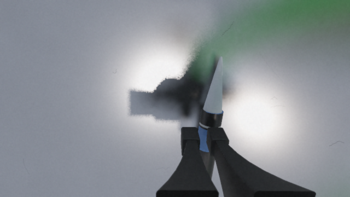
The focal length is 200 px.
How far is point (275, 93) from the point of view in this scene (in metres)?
0.147

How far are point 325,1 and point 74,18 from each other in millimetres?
163

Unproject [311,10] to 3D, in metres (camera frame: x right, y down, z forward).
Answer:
(0.088, -0.057, 0.132)

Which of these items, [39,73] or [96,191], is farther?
[96,191]

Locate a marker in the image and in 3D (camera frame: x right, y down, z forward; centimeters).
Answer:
(211, 116), at (2.4, 1.2, 13.7)

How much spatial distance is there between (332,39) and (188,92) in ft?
0.335

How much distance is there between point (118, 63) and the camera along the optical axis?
14.4cm

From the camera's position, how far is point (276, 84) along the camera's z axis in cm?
14.6

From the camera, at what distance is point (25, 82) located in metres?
0.148

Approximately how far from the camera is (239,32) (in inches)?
5.38

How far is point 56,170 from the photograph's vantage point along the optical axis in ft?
0.551

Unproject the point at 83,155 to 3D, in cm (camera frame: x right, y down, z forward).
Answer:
(-7.3, 4.6, 16.4)

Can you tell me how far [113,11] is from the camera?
0.441ft

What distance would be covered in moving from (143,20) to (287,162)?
0.498 feet

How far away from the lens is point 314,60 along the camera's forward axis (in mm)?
141

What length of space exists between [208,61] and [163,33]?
0.037m

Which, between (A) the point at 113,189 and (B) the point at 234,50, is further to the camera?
(A) the point at 113,189
